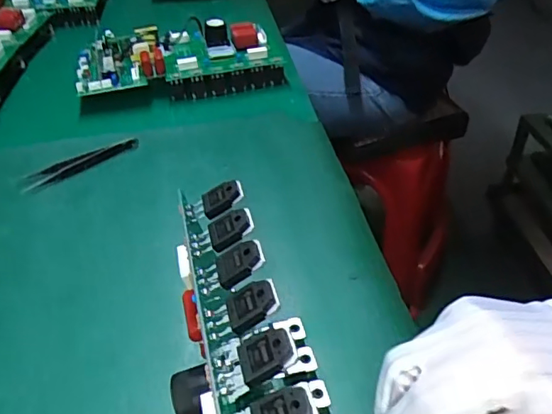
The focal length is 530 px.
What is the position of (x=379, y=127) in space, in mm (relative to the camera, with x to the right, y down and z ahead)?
(185, -141, 940)

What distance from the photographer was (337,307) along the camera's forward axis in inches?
13.52

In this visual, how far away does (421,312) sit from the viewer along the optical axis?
1.224m

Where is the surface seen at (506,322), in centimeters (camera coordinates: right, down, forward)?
(10.6, 5.3, 24.4)

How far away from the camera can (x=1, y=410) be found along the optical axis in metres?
0.298

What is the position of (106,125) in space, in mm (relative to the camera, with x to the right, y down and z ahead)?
(-174, -83, 540)

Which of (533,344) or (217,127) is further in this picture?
(217,127)

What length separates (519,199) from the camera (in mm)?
1341

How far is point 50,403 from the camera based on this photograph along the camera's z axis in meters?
0.302

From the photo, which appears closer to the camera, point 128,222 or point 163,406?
point 163,406

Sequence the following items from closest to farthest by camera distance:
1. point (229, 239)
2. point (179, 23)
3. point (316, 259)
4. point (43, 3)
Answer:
point (229, 239)
point (316, 259)
point (43, 3)
point (179, 23)

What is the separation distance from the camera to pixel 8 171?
48.3cm

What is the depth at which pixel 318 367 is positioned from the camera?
0.982ft

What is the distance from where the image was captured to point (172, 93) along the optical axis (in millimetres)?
577

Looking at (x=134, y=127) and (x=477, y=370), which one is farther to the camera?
(x=134, y=127)

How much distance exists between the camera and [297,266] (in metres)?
0.376

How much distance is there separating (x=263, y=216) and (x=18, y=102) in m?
0.344

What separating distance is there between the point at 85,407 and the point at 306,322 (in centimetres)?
13.7

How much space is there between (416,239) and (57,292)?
0.891 meters

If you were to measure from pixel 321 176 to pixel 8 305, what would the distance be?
262 millimetres

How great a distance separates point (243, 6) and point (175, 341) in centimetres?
67.2

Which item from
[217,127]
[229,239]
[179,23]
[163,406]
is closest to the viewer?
[229,239]

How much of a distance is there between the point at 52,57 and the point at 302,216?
471 millimetres
